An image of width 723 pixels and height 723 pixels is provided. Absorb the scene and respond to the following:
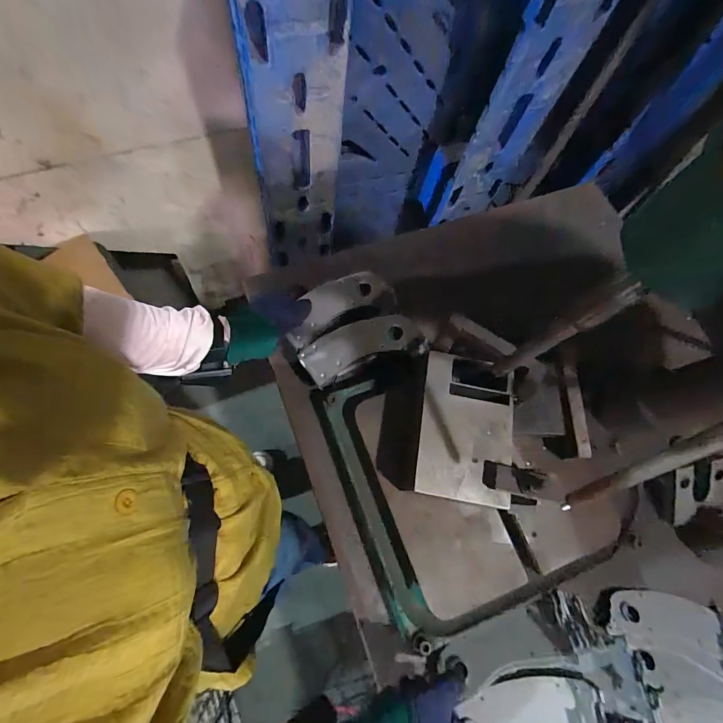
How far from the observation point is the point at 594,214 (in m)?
0.782

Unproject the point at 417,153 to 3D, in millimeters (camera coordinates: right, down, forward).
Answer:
(130, -497, 911)

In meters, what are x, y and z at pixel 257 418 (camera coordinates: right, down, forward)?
(-0.354, 0.194, 1.230)

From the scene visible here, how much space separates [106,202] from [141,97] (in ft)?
0.768

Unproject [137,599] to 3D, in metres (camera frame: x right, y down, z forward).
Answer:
(-0.115, 0.122, 0.183)

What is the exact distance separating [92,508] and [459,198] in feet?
3.061

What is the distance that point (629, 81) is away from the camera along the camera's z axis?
2.956 ft

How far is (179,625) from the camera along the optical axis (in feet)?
0.670

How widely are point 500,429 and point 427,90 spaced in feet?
2.243

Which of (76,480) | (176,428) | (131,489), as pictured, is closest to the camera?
(76,480)

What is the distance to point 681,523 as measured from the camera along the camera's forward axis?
0.597m

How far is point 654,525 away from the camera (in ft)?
2.010

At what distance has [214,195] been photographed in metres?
0.852

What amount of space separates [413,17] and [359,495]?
30.62 inches

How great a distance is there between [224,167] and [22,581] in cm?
86.6

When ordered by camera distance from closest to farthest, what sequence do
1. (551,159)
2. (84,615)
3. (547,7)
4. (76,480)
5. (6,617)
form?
(6,617) → (84,615) → (76,480) → (547,7) → (551,159)

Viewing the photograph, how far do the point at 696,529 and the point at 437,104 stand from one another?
0.888 m

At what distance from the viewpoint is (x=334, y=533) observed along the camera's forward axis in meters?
0.572

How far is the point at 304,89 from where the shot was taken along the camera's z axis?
0.546 meters

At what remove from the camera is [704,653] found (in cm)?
54.8

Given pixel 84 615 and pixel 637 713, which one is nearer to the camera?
pixel 84 615

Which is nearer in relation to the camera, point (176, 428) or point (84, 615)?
point (84, 615)

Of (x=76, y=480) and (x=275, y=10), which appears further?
(x=275, y=10)
